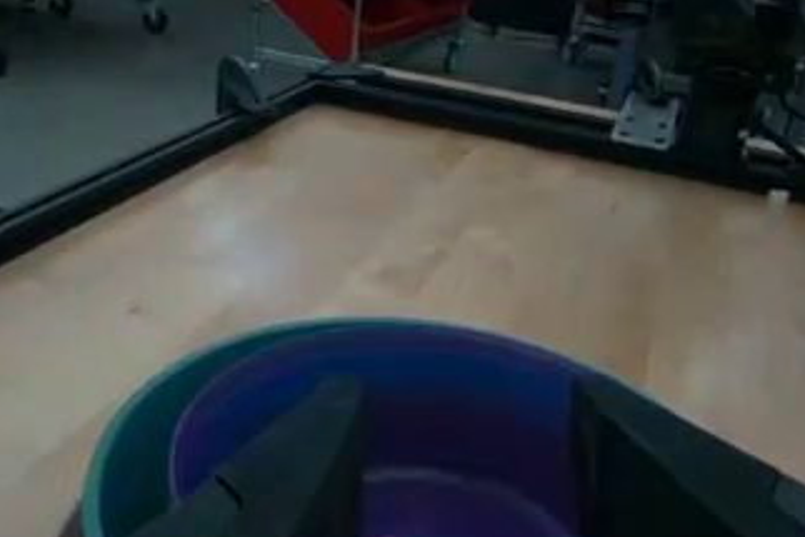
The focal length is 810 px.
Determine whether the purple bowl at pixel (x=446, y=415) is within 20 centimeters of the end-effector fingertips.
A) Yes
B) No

A) Yes

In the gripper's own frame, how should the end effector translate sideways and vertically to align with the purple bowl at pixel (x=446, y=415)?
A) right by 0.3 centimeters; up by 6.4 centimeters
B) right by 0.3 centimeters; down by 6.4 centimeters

B) right by 0.3 centimeters; down by 6.4 centimeters

